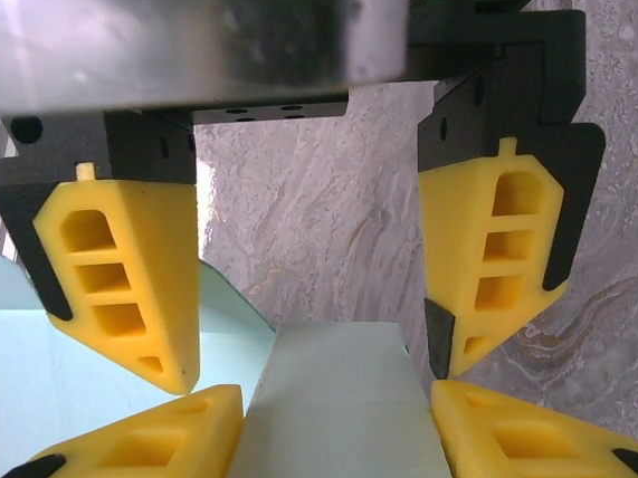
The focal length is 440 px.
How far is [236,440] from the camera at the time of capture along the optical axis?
0.085 meters

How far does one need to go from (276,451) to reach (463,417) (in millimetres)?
34

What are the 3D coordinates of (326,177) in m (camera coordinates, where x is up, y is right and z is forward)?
(0.041, 0.005, 0.287)

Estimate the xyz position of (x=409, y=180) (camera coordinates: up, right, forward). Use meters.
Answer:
(0.038, 0.059, 0.281)

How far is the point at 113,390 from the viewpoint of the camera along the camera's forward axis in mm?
162

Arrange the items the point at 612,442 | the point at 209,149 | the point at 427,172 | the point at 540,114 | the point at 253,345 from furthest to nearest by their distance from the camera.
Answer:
the point at 209,149 > the point at 253,345 > the point at 427,172 > the point at 540,114 > the point at 612,442

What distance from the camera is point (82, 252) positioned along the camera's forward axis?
9.5cm

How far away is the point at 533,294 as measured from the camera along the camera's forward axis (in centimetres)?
10.1

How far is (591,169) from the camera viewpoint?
8.9 cm

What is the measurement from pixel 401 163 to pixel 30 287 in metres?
0.212

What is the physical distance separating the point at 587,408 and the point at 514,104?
0.230 meters

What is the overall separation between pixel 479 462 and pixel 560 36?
0.077 meters

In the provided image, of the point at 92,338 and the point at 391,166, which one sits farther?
the point at 391,166

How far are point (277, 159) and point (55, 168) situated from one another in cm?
21.2

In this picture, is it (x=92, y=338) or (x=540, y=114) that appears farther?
(x=92, y=338)

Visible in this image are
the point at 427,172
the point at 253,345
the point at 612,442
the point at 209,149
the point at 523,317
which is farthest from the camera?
the point at 209,149

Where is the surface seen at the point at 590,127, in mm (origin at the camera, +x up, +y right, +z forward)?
(22, 54, 85)

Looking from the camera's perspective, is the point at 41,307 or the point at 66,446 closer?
the point at 66,446

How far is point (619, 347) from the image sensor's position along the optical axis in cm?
24.6

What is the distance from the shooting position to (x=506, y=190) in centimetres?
9.7

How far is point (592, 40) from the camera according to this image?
29.0 cm

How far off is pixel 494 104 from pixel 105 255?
0.086m

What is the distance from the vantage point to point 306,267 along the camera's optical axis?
0.275 meters
